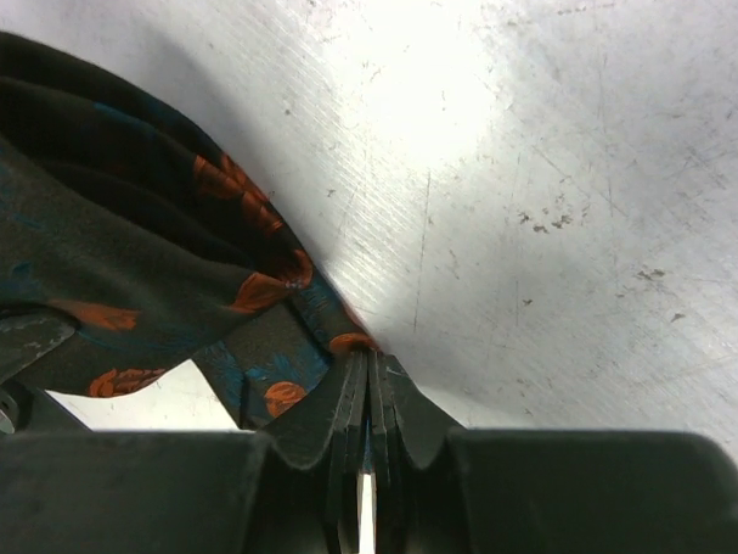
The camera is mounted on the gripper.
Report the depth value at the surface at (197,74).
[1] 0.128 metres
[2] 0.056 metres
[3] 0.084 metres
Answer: [1]
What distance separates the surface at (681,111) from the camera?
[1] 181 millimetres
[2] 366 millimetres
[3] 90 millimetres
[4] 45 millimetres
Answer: [3]
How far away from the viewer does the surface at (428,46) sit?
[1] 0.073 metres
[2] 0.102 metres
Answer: [2]
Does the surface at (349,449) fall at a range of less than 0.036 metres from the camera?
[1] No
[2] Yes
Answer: [1]
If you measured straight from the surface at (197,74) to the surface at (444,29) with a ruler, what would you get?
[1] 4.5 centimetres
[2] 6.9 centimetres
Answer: [2]
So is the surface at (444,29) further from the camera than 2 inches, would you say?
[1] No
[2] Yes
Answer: [2]
